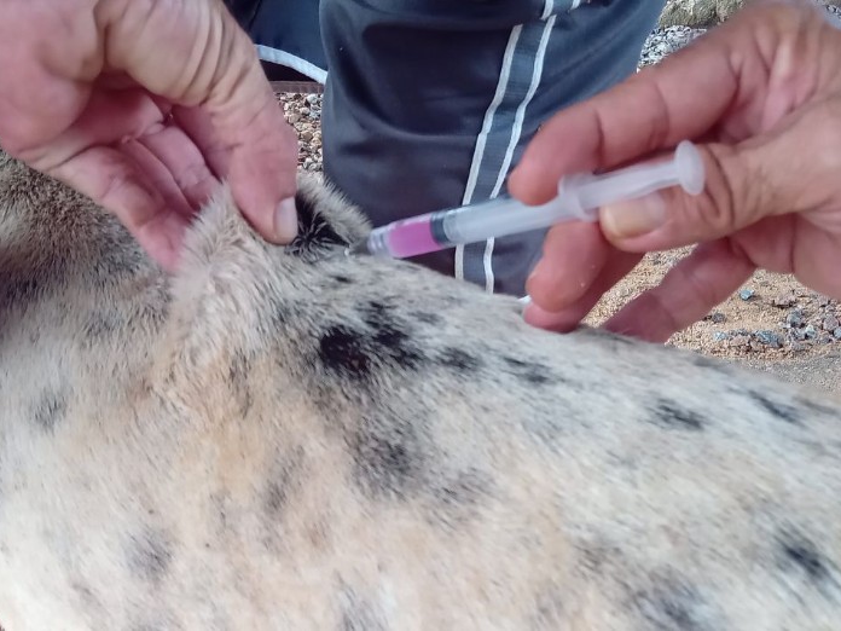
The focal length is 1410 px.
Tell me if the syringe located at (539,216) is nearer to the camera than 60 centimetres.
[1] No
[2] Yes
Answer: 2
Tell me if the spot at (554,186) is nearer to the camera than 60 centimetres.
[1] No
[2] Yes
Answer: 2
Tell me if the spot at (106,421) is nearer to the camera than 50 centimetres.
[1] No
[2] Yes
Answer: 2
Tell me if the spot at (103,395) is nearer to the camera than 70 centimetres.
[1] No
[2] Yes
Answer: 2
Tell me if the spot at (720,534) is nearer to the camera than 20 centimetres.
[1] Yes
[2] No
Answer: 2
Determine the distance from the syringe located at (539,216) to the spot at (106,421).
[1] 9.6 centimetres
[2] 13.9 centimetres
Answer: 2
